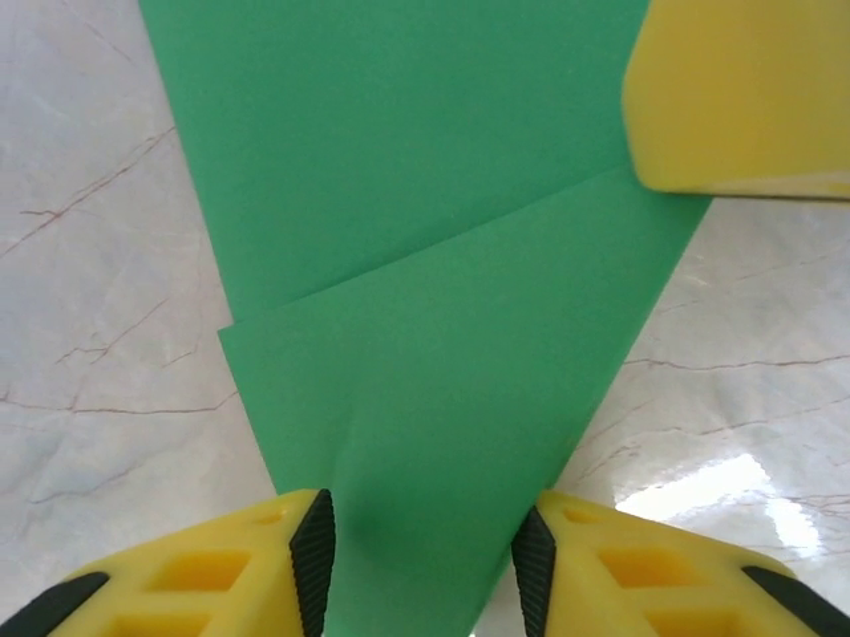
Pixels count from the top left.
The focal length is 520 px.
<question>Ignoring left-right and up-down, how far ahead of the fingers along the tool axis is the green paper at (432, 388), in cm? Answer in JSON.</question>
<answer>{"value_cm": 1.3}</answer>
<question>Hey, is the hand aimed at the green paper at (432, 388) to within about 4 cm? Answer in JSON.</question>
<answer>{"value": true}</answer>
